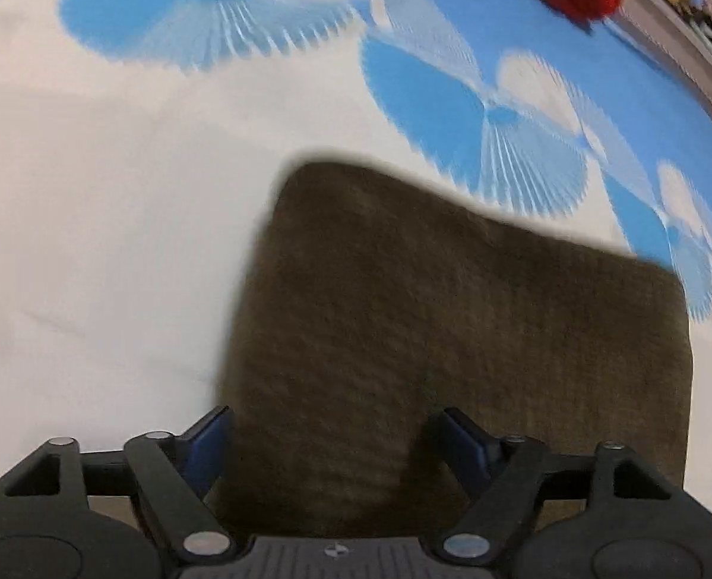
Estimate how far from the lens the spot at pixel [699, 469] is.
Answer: 12.8 inches
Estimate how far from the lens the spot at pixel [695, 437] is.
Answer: 13.3 inches
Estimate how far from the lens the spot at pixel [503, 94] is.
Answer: 15.6 inches
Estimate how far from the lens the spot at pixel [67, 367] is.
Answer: 6.6 inches
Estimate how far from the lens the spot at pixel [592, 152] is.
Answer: 17.1 inches
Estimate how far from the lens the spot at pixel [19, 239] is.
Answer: 7.0 inches
